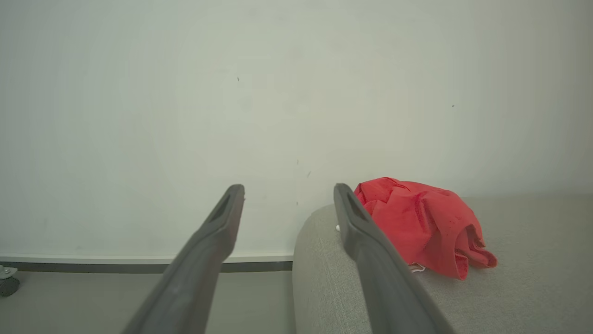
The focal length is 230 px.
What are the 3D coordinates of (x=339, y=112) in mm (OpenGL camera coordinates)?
(104, 179, -574)

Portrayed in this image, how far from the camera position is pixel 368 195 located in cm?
37.1

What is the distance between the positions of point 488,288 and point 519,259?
9.8 centimetres

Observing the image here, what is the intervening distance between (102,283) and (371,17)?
1.043 m

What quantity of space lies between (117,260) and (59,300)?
17.9cm

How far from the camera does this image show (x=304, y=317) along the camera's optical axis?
37.6 cm

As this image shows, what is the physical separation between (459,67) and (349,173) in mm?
374

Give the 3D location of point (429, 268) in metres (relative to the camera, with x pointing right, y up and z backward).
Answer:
(0.172, -0.112, -0.293)

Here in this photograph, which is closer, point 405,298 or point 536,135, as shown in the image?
point 405,298

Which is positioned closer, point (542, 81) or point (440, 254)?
point (440, 254)

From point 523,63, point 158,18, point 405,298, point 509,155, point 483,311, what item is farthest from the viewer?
point 509,155

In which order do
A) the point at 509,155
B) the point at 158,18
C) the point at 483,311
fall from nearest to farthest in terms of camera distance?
the point at 483,311
the point at 158,18
the point at 509,155

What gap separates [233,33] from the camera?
0.495m

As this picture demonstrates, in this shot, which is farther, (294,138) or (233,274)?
(233,274)

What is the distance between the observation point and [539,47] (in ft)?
1.758

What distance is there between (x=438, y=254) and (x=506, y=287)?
99 millimetres

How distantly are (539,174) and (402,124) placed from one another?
50.9 centimetres

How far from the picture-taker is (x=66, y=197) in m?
0.608

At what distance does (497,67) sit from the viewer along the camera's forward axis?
55.2 centimetres

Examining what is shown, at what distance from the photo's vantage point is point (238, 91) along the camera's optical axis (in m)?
0.541

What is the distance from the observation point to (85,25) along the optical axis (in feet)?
1.526

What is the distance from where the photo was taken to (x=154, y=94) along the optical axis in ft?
1.740

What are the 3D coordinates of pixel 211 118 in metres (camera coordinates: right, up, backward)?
(-0.214, 0.160, -0.561)
